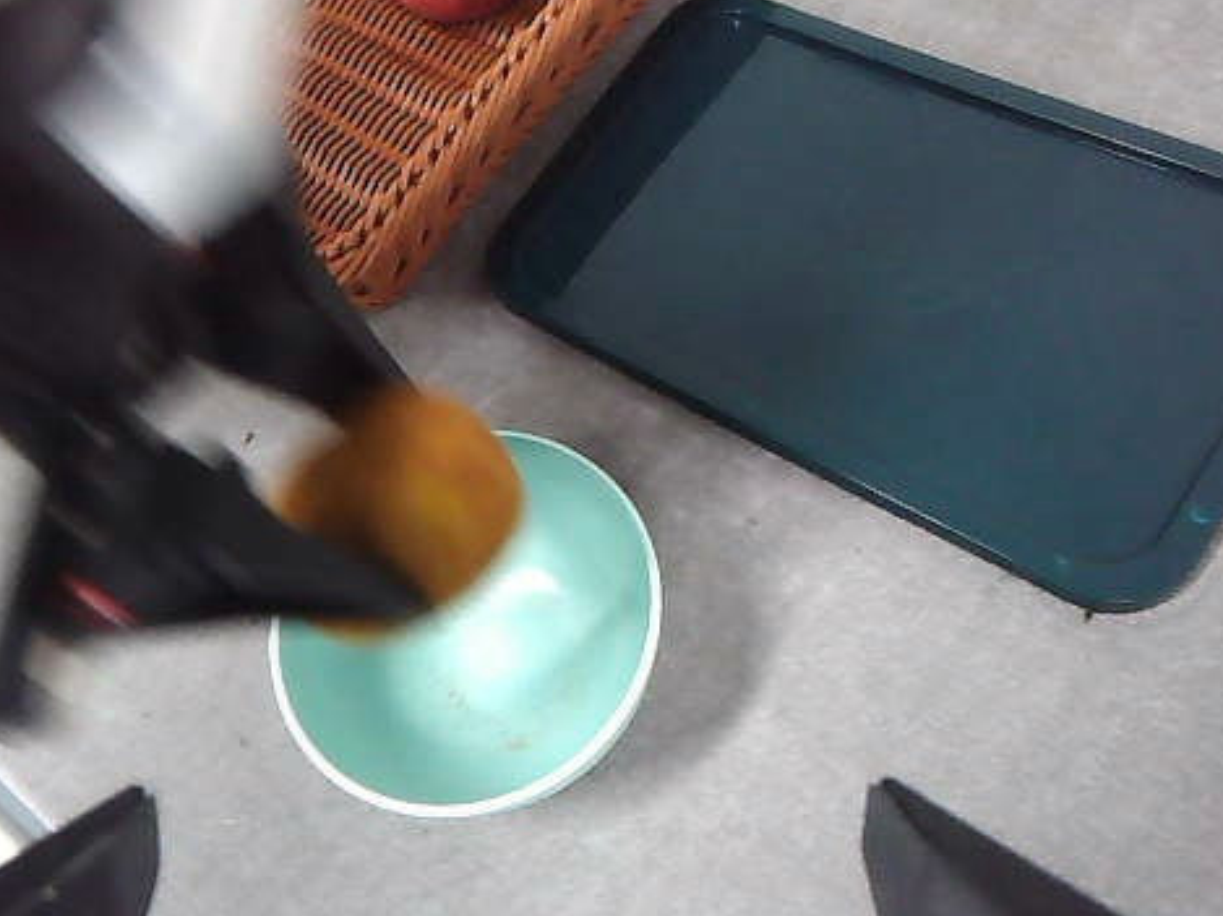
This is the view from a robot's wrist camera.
How wide should I open the fingers to get around the fruit in millimeters?
around 49 mm
Say which is nearer to the lens: the fruit or the bowl.
the fruit
Looking at this photo, is the dark flat tray or the desk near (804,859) farther from where the picture was taken?
the dark flat tray
What's the spatial distance between the fruit near (408,494) and the desk in millimeters?
around 170 mm
